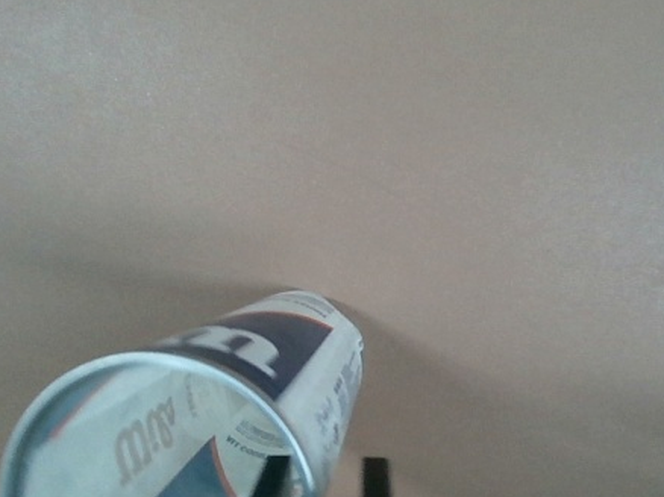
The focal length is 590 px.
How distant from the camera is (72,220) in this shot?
1.144ft

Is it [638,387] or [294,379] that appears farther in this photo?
[638,387]

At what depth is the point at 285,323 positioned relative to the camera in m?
0.230

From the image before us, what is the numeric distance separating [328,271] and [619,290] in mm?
162

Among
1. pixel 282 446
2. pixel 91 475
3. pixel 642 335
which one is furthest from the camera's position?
pixel 642 335

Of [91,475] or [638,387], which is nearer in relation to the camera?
[91,475]

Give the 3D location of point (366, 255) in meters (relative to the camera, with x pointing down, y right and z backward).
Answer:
(0.004, 0.019, -0.330)

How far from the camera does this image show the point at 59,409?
0.519ft

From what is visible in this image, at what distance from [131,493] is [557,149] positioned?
0.264 metres

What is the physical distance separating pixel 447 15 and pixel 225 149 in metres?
0.141

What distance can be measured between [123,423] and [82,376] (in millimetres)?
35

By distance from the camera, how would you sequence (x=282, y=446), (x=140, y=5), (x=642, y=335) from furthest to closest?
1. (x=140, y=5)
2. (x=642, y=335)
3. (x=282, y=446)

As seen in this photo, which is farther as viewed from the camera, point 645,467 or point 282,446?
point 645,467

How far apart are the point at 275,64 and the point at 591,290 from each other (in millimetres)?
215

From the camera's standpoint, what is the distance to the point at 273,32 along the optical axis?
333 millimetres

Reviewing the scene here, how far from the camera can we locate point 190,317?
0.342m

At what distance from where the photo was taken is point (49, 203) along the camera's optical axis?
1.148ft

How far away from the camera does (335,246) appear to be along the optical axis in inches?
13.06

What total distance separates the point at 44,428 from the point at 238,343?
0.182 feet

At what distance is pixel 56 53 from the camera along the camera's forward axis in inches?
13.66

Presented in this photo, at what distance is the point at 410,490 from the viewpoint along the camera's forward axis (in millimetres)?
330

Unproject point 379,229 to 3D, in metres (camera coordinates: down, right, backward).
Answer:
(-0.010, 0.027, -0.329)

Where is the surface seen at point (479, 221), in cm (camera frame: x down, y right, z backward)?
(-1.4, 8.2, -32.2)
